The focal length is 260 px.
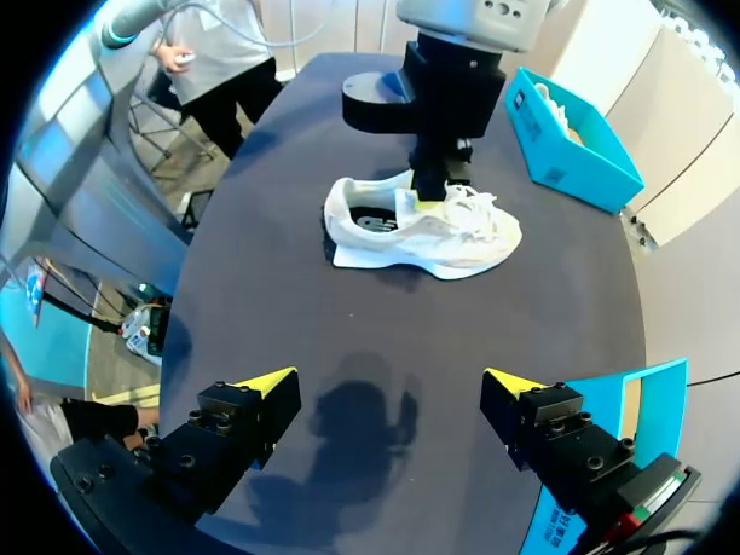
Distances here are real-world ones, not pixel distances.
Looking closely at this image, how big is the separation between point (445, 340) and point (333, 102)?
588 mm

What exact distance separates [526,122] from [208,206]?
72.0 cm

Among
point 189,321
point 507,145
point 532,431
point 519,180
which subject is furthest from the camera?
point 507,145

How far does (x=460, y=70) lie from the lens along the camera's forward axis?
0.386 ft

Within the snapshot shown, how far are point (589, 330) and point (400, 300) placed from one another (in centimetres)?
35.8

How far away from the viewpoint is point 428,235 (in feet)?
0.940

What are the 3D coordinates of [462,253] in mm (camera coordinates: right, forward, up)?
(121, 318, 32)

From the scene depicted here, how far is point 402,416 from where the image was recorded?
0.962 ft

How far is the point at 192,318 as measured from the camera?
333 millimetres

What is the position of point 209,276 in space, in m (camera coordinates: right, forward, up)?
(-0.263, 0.359, 0.003)

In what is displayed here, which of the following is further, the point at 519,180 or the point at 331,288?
the point at 519,180

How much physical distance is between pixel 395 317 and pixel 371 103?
263mm

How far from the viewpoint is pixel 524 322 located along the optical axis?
336mm

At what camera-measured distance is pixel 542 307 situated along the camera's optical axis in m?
0.344

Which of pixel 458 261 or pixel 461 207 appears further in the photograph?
pixel 458 261

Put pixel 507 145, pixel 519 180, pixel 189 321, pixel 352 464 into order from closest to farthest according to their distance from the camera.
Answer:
1. pixel 352 464
2. pixel 189 321
3. pixel 519 180
4. pixel 507 145

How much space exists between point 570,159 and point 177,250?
40.82 inches

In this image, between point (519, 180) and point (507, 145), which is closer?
point (519, 180)

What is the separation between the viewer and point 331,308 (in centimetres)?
34.4

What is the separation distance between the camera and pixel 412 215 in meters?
0.287

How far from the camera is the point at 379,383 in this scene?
309 millimetres

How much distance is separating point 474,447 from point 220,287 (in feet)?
1.456

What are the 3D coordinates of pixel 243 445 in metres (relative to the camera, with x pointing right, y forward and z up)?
(-0.039, 0.057, -0.049)
